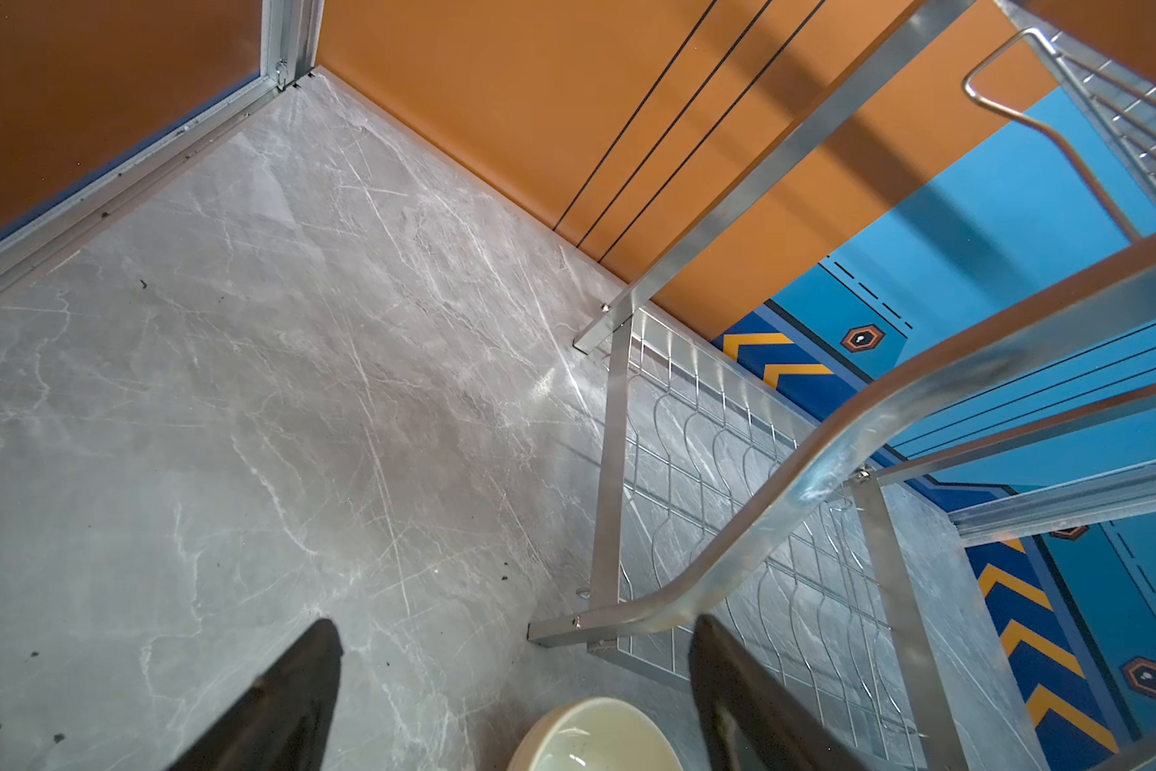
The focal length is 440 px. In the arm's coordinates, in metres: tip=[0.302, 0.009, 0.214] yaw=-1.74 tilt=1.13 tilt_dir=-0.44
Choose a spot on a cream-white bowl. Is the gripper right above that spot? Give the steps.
Cream-white bowl: pixel (590, 747)
Going straight down, the gripper lands at: (336, 681)
Offset right in the picture ~ 0.148 m
Offset up in the picture ~ -0.029 m
Picture right, in the arm's axes = (cos(yaw), sin(yaw)) = (cos(-1.74), sin(-1.74)) = (-0.168, -0.986)
Picture up, in the arm's axes = (-sin(yaw), cos(yaw)) = (0.986, -0.168)
Move = offset right * picture right + offset up * picture up = 0.148 * (-0.168, -0.986) + (-0.029) * (0.986, -0.168) = (-0.053, -0.141) m
New position = tip + move = (0.302, 0.009) + (-0.053, -0.141) = (0.249, -0.132) m
Length of the move = sqrt((-0.053)**2 + (-0.141)**2) = 0.151 m
Lined up (within 0.02 m)? 0.151 >= 0.02, so no
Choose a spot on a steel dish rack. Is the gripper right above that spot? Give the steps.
Steel dish rack: pixel (757, 515)
Going straight down, the gripper lands at: (336, 681)
Offset right in the picture ~ 0.122 m
Offset up in the picture ~ 0.050 m
Picture right, in the arm's axes = (cos(yaw), sin(yaw)) = (cos(-1.74), sin(-1.74)) = (-0.168, -0.986)
Picture up, in the arm's axes = (-sin(yaw), cos(yaw)) = (0.986, -0.168)
Move = offset right * picture right + offset up * picture up = 0.122 * (-0.168, -0.986) + 0.050 * (0.986, -0.168) = (0.029, -0.129) m
New position = tip + move = (0.302, 0.009) + (0.029, -0.129) = (0.331, -0.120) m
Length of the move = sqrt(0.029**2 + (-0.129)**2) = 0.132 m
Lined up (within 0.02 m)? 0.132 >= 0.02, so no
